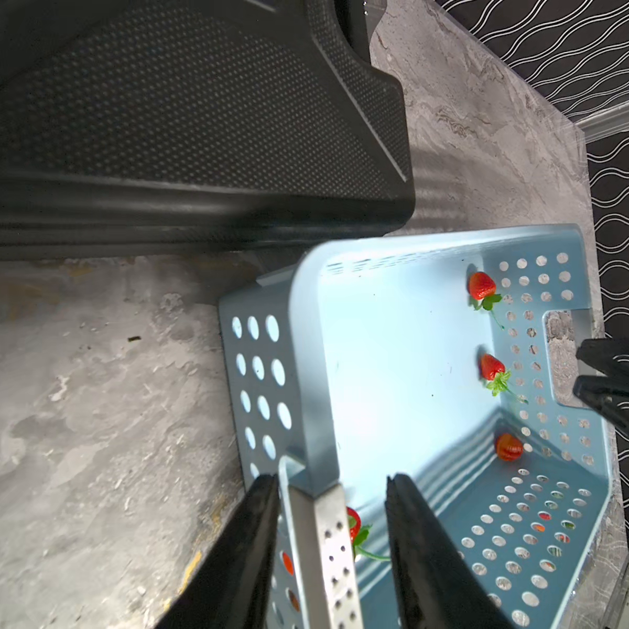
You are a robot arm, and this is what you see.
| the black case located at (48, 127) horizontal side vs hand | left |
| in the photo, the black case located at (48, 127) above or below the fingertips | above |
